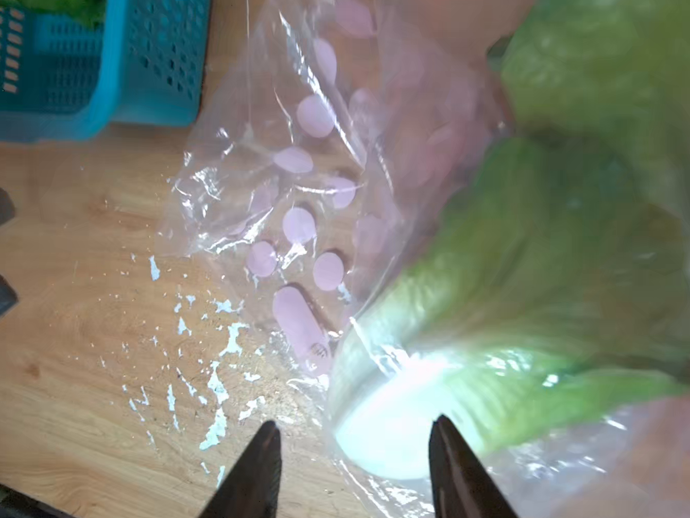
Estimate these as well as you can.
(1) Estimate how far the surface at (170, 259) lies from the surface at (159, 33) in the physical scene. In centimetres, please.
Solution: 16.1 centimetres
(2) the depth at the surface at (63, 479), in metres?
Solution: 0.349 metres
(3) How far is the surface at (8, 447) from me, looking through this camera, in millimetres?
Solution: 370 millimetres
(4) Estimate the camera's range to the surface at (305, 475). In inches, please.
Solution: 10.8 inches
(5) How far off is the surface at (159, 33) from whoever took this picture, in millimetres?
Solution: 227 millimetres
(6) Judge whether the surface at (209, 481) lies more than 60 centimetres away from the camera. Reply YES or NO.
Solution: NO
